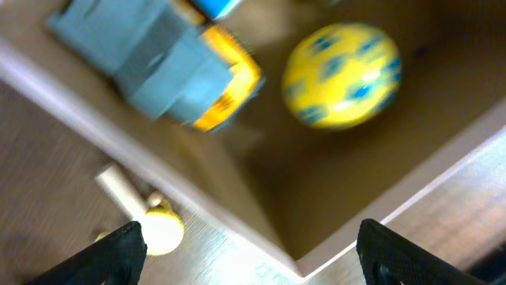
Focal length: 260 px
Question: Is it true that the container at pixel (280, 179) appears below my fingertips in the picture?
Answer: no

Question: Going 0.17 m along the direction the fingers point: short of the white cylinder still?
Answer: no

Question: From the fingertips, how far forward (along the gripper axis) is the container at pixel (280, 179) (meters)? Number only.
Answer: 0.12

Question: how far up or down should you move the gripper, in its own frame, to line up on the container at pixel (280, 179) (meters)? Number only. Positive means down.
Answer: 0.06

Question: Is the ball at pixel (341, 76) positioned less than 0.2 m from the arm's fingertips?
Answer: yes

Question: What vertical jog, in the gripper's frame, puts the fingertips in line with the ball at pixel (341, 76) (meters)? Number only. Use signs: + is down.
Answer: -0.04

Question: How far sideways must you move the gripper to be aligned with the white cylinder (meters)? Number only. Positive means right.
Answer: -0.11

